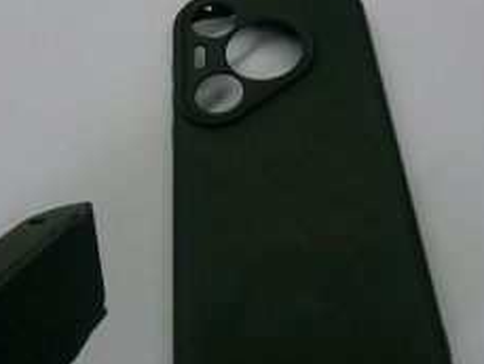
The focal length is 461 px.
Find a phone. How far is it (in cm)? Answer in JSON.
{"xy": [295, 217], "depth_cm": 15.2}
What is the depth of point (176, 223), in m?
0.15
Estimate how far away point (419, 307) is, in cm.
13.7
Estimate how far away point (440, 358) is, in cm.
13.1
